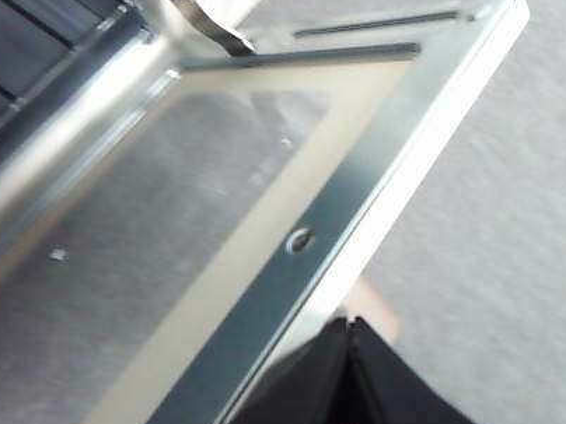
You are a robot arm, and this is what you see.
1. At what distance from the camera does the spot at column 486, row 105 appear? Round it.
13 inches
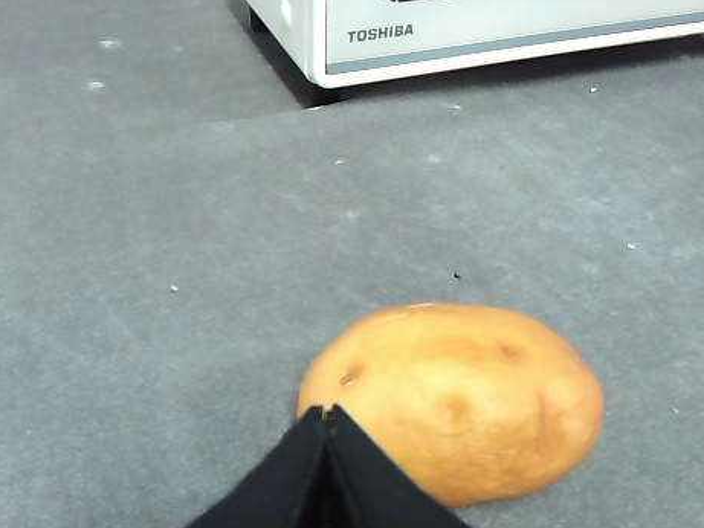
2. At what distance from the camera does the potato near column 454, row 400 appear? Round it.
8 inches
